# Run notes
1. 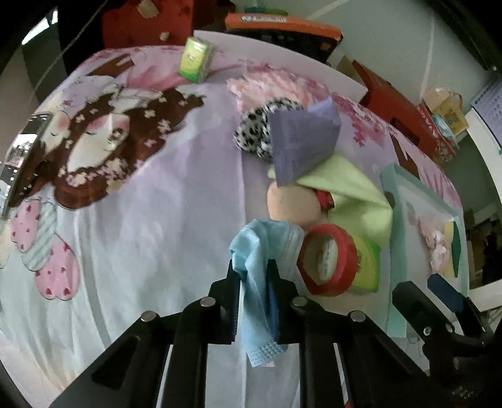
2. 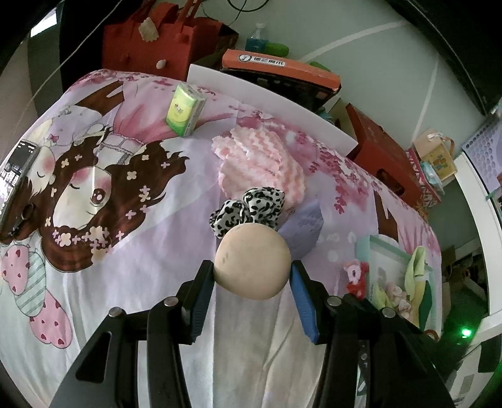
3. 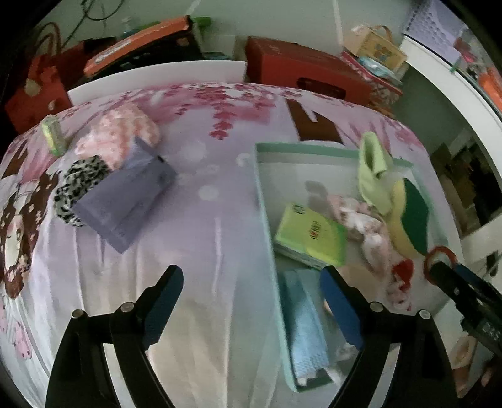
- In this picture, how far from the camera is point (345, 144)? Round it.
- 26cm.
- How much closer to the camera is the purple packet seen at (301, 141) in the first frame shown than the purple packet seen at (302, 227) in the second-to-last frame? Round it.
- 4cm.
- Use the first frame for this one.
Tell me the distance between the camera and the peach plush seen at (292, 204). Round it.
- 16cm.
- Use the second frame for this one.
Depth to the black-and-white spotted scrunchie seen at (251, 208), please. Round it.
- 16cm.
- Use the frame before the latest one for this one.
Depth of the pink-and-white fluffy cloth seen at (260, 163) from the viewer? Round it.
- 23cm.
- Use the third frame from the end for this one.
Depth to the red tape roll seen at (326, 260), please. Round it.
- 14cm.
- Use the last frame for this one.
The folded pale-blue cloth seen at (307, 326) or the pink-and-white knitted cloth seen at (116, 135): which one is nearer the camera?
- The folded pale-blue cloth.
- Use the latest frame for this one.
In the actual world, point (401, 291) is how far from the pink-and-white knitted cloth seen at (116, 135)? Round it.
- 36cm.
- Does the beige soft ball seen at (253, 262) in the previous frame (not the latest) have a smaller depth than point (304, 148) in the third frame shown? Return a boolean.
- True
